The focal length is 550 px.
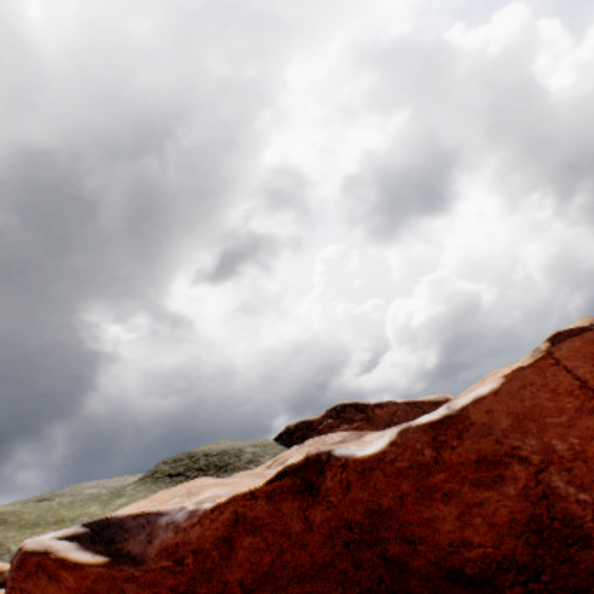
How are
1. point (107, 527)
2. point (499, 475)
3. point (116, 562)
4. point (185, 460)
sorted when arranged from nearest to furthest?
1. point (499, 475)
2. point (116, 562)
3. point (107, 527)
4. point (185, 460)

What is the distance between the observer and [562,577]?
16.4 m

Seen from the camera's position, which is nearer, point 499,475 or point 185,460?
point 499,475

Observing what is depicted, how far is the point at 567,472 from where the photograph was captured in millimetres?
16025

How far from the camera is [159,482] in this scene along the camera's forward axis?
6088cm

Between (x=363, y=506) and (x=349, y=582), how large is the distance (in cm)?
299

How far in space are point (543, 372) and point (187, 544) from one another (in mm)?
12488

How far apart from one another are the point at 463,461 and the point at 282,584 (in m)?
7.27

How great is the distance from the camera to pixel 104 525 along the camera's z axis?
19.8 m

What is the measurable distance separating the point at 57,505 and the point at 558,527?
5830 cm

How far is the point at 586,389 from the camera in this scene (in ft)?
55.5

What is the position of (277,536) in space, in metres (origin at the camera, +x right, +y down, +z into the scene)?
(-0.64, 7.69, 17.66)

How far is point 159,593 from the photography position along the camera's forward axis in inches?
699

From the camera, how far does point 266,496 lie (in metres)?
17.5

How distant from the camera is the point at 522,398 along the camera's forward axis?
1646 centimetres

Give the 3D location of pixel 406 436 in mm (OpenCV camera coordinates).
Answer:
(3246, 4135, 16329)

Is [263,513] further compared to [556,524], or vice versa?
[263,513]

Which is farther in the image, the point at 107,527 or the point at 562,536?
the point at 107,527

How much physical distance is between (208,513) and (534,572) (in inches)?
395

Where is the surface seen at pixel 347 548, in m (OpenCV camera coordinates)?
(1.63, 8.04, 17.58)

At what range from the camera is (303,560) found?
17.8m

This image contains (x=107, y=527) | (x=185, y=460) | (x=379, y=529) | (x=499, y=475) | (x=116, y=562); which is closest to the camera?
(x=499, y=475)

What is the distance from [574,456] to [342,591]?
8448 mm
